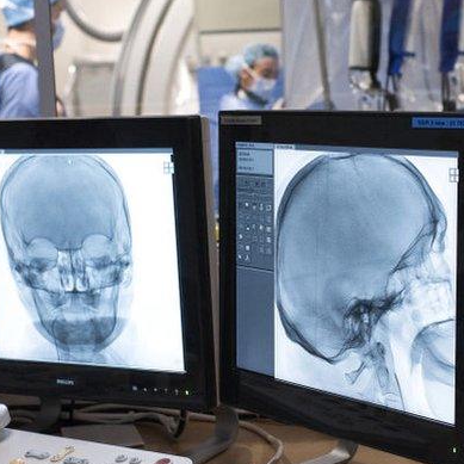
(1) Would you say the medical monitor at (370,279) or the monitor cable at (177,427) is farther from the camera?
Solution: the monitor cable
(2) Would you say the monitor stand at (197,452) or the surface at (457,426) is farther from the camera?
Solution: the monitor stand at (197,452)
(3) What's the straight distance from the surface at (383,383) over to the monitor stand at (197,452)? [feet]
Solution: 1.0 feet
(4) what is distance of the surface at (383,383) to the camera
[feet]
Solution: 5.3 feet
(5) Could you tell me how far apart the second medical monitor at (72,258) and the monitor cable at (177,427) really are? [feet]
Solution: 0.9 feet
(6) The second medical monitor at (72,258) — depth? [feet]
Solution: 5.9 feet
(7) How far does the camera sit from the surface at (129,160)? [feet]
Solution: 5.8 feet
